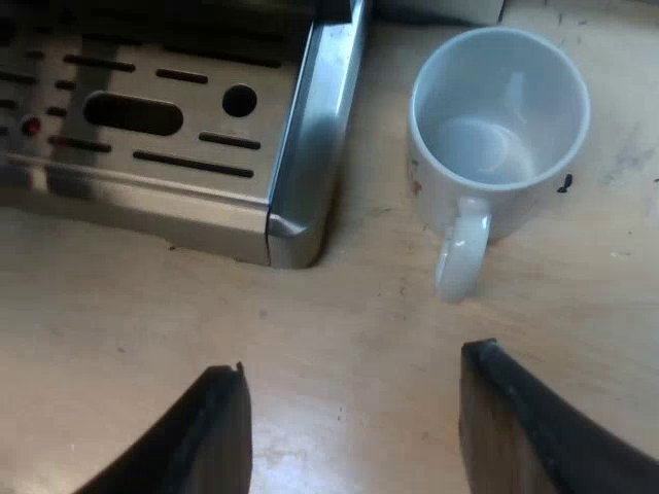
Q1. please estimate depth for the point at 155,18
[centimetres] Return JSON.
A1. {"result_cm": 36.0}

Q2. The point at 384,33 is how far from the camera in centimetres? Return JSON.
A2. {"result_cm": 41.3}

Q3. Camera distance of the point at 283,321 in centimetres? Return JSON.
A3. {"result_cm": 37.2}

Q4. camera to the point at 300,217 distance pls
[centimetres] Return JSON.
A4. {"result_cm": 33.2}

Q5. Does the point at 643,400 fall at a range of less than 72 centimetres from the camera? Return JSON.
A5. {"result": true}

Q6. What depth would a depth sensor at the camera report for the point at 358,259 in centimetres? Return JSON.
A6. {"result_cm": 37.8}

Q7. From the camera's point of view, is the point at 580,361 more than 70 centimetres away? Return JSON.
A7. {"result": false}

